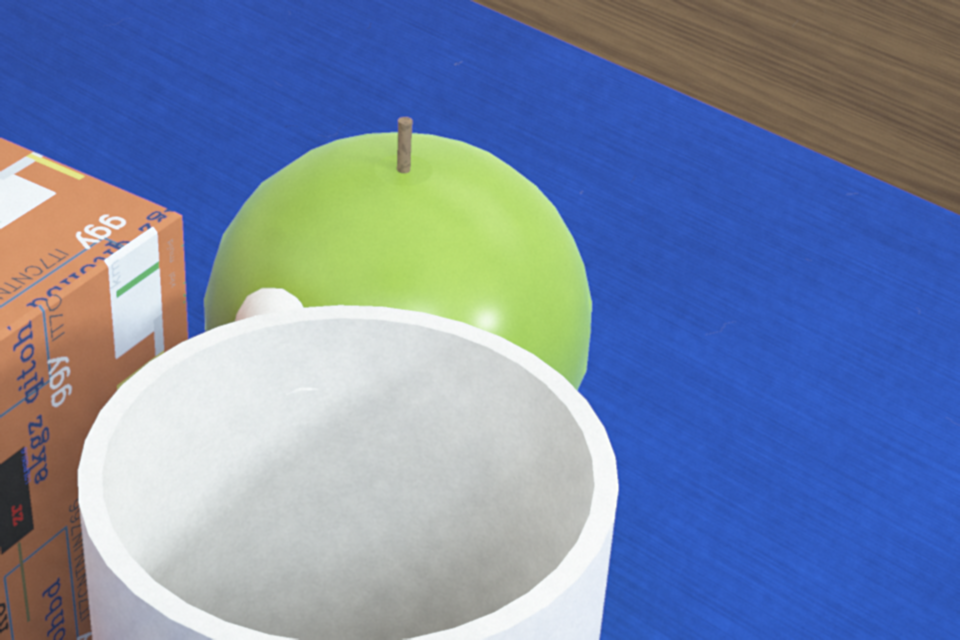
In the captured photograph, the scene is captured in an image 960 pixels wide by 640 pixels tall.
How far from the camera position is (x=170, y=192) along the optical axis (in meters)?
0.454

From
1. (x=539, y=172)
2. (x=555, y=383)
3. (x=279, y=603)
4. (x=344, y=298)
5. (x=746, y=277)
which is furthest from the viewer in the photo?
(x=539, y=172)

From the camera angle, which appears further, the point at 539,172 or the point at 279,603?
the point at 539,172

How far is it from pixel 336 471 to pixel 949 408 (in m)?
0.164

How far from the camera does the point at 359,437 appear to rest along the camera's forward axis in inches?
11.33

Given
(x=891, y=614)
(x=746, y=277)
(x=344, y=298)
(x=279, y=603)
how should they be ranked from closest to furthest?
(x=279, y=603) < (x=344, y=298) < (x=891, y=614) < (x=746, y=277)

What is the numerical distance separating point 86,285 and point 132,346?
2.0cm

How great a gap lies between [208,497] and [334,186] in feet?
0.249

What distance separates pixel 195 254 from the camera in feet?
1.422

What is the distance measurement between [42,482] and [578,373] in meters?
0.103

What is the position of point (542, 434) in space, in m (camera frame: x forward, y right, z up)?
(0.270, 0.009, -0.016)

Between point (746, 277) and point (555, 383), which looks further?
point (746, 277)

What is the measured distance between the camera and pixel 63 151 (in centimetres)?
46.6

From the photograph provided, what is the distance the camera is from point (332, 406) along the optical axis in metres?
0.284

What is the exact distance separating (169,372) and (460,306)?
0.249 ft

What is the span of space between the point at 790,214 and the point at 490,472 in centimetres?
19.7

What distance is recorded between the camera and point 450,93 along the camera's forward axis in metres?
0.498

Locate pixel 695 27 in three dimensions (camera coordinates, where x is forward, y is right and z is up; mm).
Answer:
(2408, 272, 369)

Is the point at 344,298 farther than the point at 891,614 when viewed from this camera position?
No

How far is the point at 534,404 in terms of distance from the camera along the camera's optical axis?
10.58 inches

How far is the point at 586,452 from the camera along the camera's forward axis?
256 millimetres

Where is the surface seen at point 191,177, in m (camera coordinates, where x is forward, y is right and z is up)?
(0.459, -0.069, 0.034)

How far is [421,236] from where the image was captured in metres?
0.330
